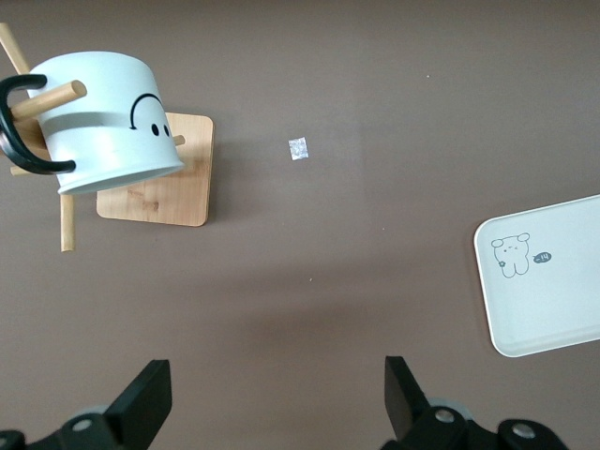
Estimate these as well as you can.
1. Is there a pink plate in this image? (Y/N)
N.
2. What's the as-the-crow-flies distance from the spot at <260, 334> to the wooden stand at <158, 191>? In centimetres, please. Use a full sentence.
The distance of the spot at <260, 334> from the wooden stand at <158, 191> is about 26.2 centimeters.
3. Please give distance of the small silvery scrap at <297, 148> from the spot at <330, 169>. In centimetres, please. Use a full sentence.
Between the small silvery scrap at <297, 148> and the spot at <330, 169>, the distance is 5.7 centimeters.
